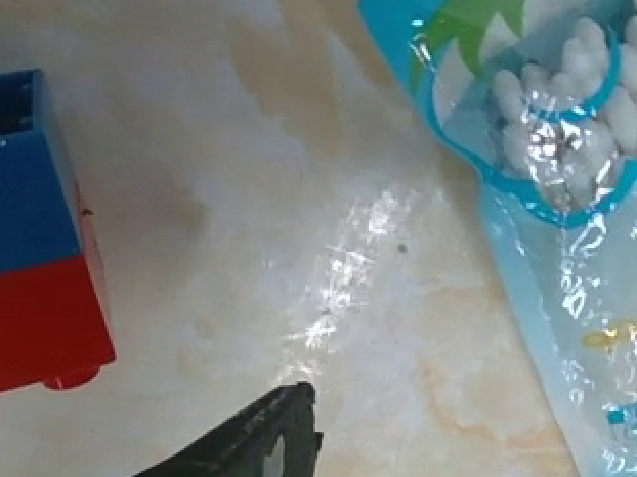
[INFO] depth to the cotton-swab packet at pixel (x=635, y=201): 17 cm
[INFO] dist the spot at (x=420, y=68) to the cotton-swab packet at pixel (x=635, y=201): 5 cm
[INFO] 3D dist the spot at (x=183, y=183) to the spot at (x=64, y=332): 4 cm
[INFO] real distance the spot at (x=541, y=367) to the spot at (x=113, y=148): 10 cm
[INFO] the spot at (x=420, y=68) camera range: 16 cm
